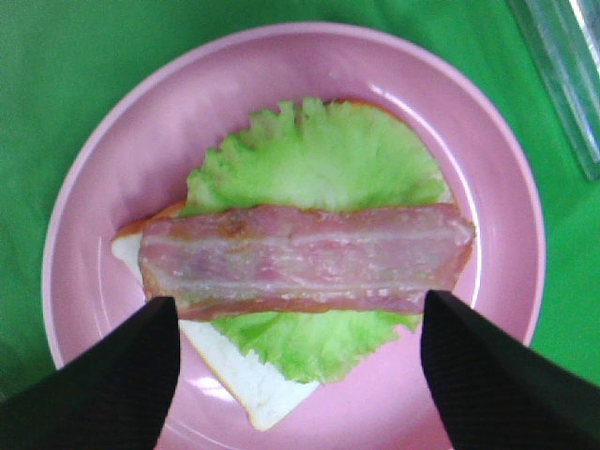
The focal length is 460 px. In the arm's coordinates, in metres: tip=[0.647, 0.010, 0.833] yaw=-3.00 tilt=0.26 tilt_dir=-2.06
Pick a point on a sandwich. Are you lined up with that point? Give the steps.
Sandwich: pixel (309, 239)
Going straight down, the gripper lands at: (269, 257)
Gap right in the image ≈ 0.016 m
Gap up in the image ≈ 0.008 m
Image right, in the arm's axes = (cos(yaw), sin(yaw)) = (cos(-3.00), sin(-3.00)) = (-0.990, -0.141)
Image up, in the arm's axes = (-sin(yaw), cos(yaw)) = (0.141, -0.990)
Move = gap right · image right + gap up · image up = 0.016 · (-0.990, -0.141) + 0.008 · (0.141, -0.990) = (-0.015, -0.010) m
Target = tip + move = (0.647, 0.010) + (-0.015, -0.010) = (0.632, 0.000) m
Length of the move = √((-0.015)² + (-0.010)²) = 0.018 m
Lined up (within 0.02 m)? 0.018 < 0.02, so yes
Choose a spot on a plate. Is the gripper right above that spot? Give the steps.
Plate: pixel (132, 166)
Going straight down, the gripper lands at: (269, 257)
Gap right in the image ≈ -0.055 m
Gap up in the image ≈ 0.035 m
Image right, in the arm's axes = (cos(yaw), sin(yaw)) = (cos(-3.00), sin(-3.00)) = (-0.990, -0.141)
Image up, in the arm's axes = (-sin(yaw), cos(yaw)) = (0.141, -0.990)
Move = gap right · image right + gap up · image up = -0.055 · (-0.990, -0.141) + 0.035 · (0.141, -0.990) = (0.059, -0.027) m
Target = tip + move = (0.647, 0.010) + (0.059, -0.027) = (0.706, -0.017) m
Length of the move = √(0.059² + (-0.027)²) = 0.065 m
Lined up (within 0.02 m)? 0.065 ≥ 0.02, so no
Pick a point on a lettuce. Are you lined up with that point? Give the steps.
Lettuce: pixel (338, 155)
Going straight down, the gripper lands at: (269, 257)
Gap right in the image ≈ 0.029 m
Gap up in the image ≈ 0.041 m
Image right, in the arm's axes = (cos(yaw), sin(yaw)) = (cos(-3.00), sin(-3.00)) = (-0.990, -0.141)
Image up, in the arm's axes = (-sin(yaw), cos(yaw)) = (0.141, -0.990)
Move = gap right · image right + gap up · image up = 0.029 · (-0.990, -0.141) + 0.041 · (0.141, -0.990) = (-0.023, -0.045) m
Target = tip + move = (0.647, 0.010) + (-0.023, -0.045) = (0.624, -0.035) m
Length of the move = √((-0.023)² + (-0.045)²) = 0.051 m
Lined up (within 0.02 m)? 0.051 ≥ 0.02, so no
